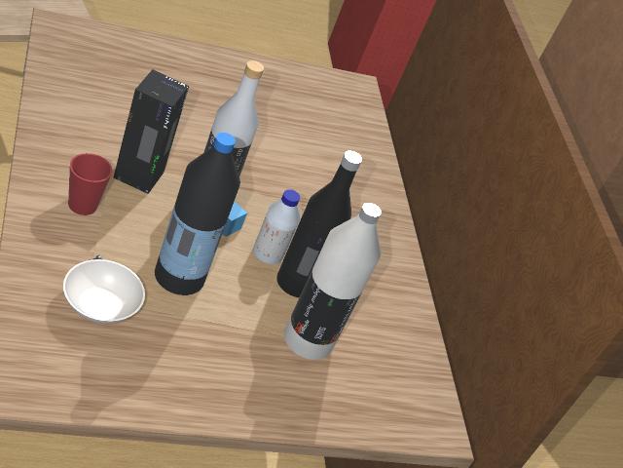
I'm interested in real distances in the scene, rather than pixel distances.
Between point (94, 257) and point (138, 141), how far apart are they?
0.742ft

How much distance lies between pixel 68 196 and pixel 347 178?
496mm

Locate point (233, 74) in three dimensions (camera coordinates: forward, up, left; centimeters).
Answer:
(222.5, 34.5, 17.0)

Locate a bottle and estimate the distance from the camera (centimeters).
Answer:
(199,218), 160.8 centimeters

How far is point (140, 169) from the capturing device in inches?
72.60

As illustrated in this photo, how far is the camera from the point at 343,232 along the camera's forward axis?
1.566 metres

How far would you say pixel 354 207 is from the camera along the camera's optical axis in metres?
2.037

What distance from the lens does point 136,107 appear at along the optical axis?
176.4 centimetres

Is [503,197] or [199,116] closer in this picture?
[503,197]

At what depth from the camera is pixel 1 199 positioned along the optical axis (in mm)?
2824

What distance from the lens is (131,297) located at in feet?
5.476

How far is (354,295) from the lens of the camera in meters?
1.621

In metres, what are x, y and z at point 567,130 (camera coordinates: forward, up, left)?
(1.696, 0.171, -0.422)

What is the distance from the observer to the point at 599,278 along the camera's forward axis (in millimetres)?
1522

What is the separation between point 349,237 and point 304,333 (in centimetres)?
21.4

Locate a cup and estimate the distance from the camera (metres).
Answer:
(88, 182), 1.722 metres

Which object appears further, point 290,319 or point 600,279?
point 290,319

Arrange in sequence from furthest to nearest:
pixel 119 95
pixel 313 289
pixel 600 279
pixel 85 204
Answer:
pixel 119 95 > pixel 85 204 > pixel 313 289 > pixel 600 279

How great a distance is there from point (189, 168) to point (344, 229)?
25.8cm
